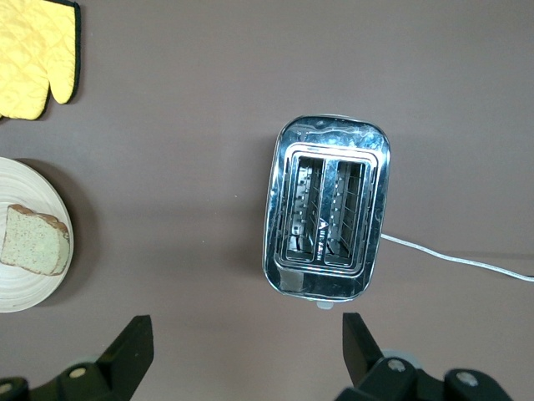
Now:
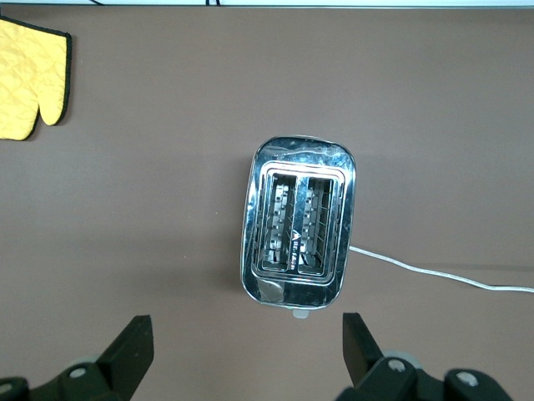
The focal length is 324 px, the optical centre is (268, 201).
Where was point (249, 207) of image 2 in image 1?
[273, 193]
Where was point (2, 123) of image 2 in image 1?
[13, 101]
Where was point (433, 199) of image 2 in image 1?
[469, 183]
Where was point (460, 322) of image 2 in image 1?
[492, 314]
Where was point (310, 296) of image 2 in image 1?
[337, 289]
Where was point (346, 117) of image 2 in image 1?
[376, 93]
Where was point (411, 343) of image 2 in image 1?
[439, 334]
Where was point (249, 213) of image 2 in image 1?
[273, 199]
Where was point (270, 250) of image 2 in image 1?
[292, 236]
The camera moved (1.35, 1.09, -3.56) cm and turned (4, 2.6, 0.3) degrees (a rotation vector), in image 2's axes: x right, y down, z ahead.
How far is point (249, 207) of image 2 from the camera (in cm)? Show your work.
Same point in image 1: (273, 193)
Lens distortion: small
Corrected for the turn = (273, 193) rotated by (-4, -2.6, -0.3) degrees = (258, 216)
Parallax in x = 258 - 249 = 9 px, too small to triangulate
Depth ≈ 46.1 cm
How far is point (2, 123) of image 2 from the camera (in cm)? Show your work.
Same point in image 1: (13, 101)
Lens distortion: small
Corrected for the turn = (13, 101) rotated by (-4, -2.6, -0.3) degrees = (-7, 123)
Parallax in x = -7 - 2 = -9 px, too small to triangulate
Depth ≈ 62.6 cm
